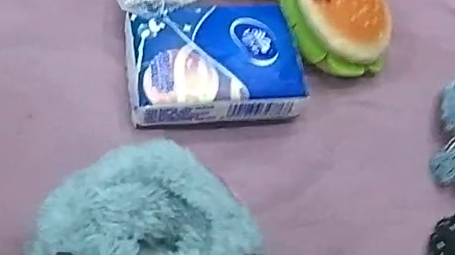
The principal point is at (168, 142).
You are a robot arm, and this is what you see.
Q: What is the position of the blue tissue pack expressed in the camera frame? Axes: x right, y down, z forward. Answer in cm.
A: 2.5, -2.8, 24.0
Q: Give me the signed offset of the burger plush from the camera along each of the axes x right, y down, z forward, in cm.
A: 7.9, -5.4, 24.8
